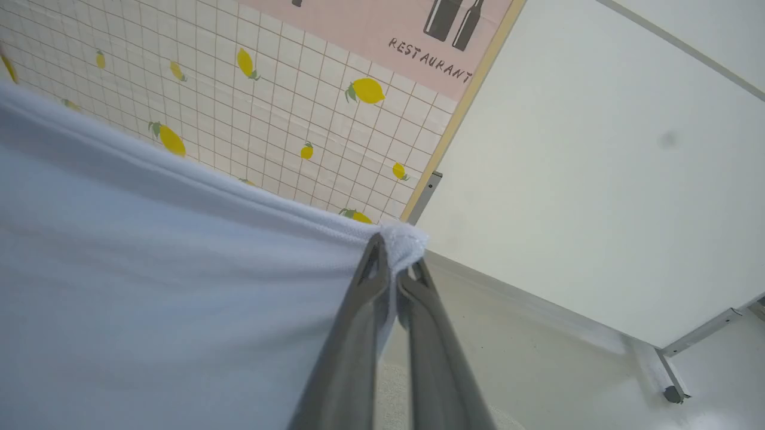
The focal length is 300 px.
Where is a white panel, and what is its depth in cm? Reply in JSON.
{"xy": [597, 180], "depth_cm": 80.4}
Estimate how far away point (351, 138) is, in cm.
70.2
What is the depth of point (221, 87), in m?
0.698
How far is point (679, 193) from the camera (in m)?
0.777
